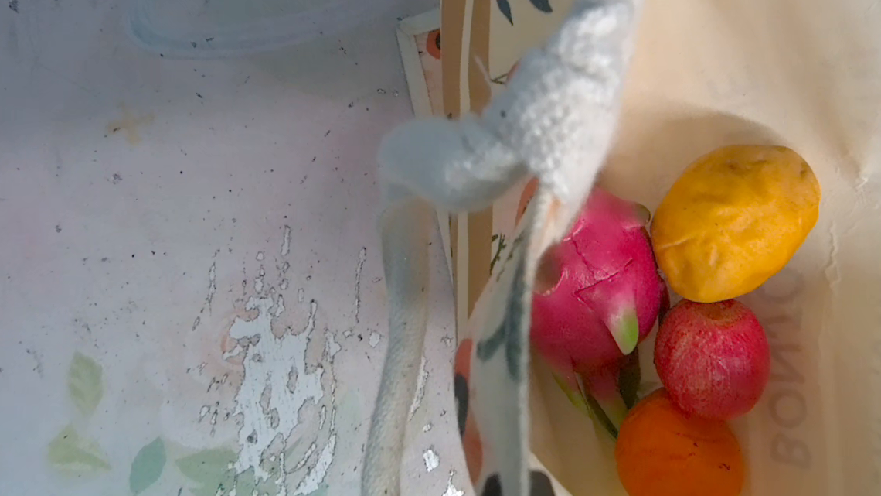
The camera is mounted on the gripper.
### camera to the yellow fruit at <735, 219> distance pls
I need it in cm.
23.5 centimeters

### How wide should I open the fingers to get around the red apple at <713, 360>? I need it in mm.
57 millimeters

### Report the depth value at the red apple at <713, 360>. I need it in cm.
24.7 centimeters

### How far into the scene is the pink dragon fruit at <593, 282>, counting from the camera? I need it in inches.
9.6 inches

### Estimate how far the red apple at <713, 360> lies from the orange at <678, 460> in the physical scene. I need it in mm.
46 millimeters

